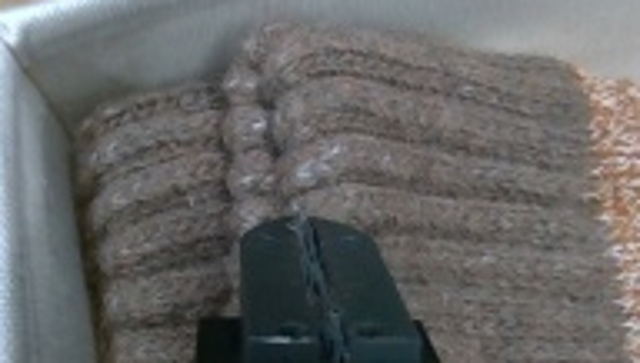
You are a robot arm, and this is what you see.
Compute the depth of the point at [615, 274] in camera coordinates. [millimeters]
Roughly 139 mm from the viewpoint.
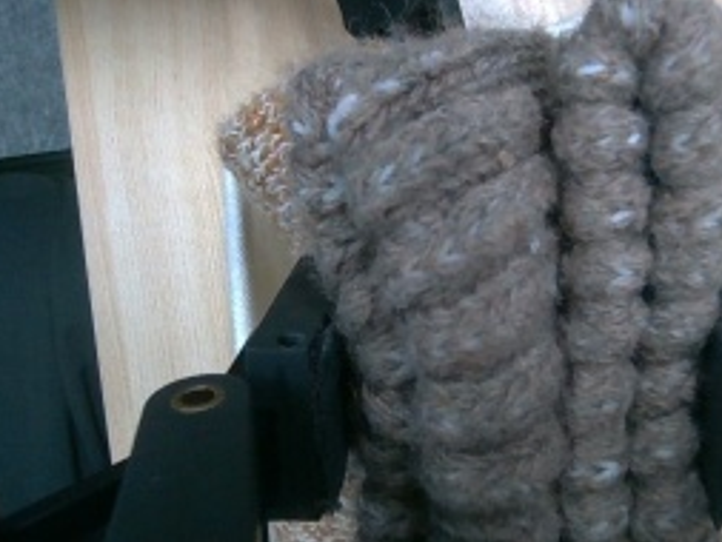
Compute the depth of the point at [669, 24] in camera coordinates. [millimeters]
Roughly 67 mm from the viewpoint.
